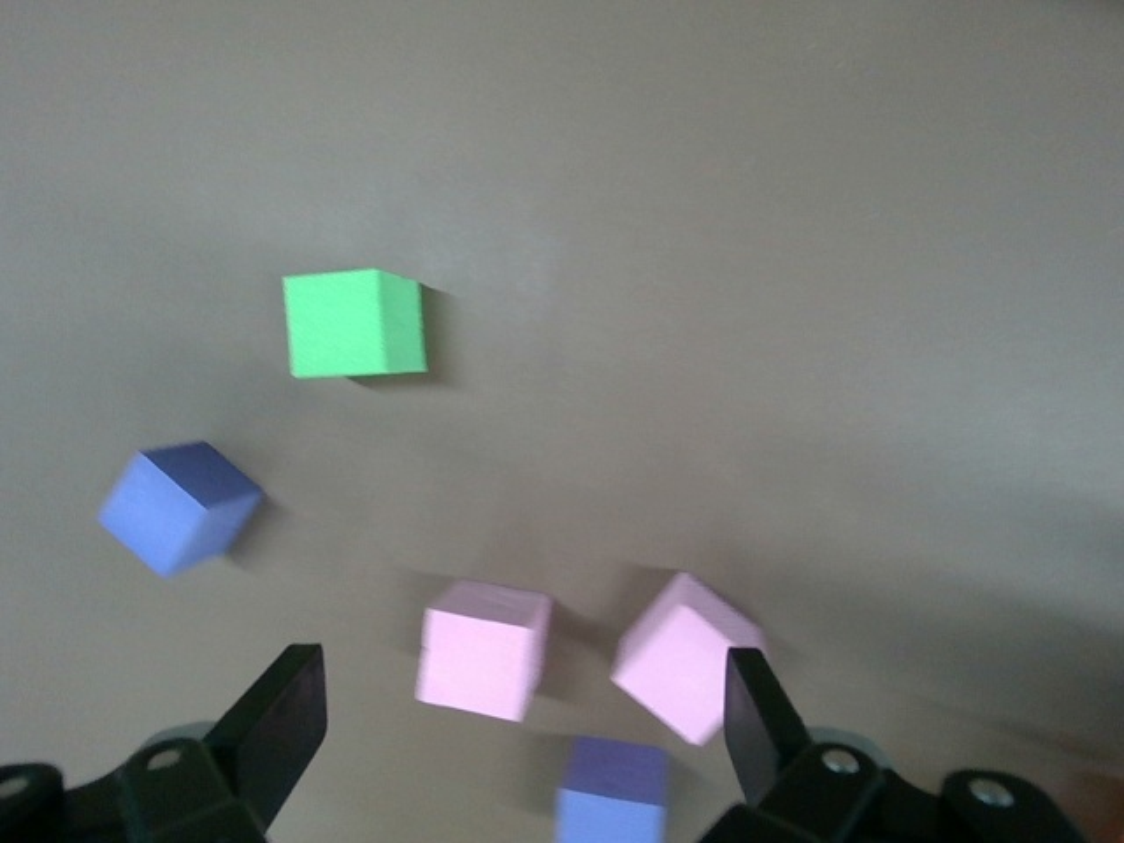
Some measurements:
Width of the green cube seen at (352,324) please. Report lengths in cm. Leave out the unit. Answer: 6.1
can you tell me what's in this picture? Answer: several colored cubes, green, blue and pink, are scattered on a plain grayish surface, with two black gripper fingers reaching in from the bottom.
Whats the length of the green cube seen at (352,324)
Report lengths in cm. Leave out the unit. Answer: 8.6
How far into the scene is the green cube seen at (352,324), counting from the camera (cm)? Leave out the unit. Answer: 39.8
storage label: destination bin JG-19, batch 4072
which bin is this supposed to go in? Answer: it should go in bin JG-19.
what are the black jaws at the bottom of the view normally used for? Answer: they're used for gripping and picking things up.
